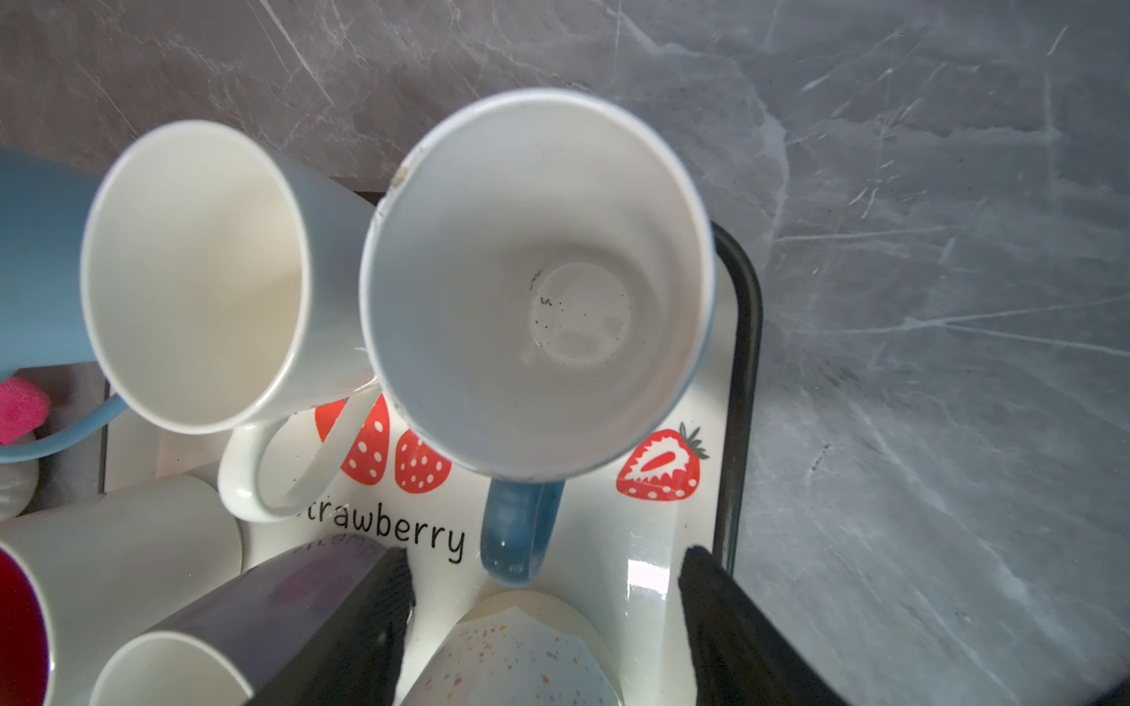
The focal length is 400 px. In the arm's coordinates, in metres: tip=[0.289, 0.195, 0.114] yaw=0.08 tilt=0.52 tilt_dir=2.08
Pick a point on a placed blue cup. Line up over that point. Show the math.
Placed blue cup: at (562, 344)
Where the gripper would land: (595, 453)
Offset right in the picture ≈ -0.014 m
Offset up in the picture ≈ 0.049 m
Picture right, in the arm's axes = (cos(yaw), sin(yaw)) = (cos(0.08), sin(0.08)) = (0.997, 0.080)
Picture up, in the arm's axes = (-sin(yaw), cos(yaw)) = (-0.080, 0.997)
Move = offset right × picture right + offset up × picture up = -0.014 × (0.997, 0.080) + 0.049 × (-0.080, 0.997) = (-0.018, 0.048) m
Target = tip + move = (0.289, 0.195) + (-0.018, 0.048) = (0.271, 0.243) m
Distance to move = √((-0.018)² + 0.048²) = 0.051 m
Lined up already (within 0.02 m)? 0.051 ≥ 0.02, so no
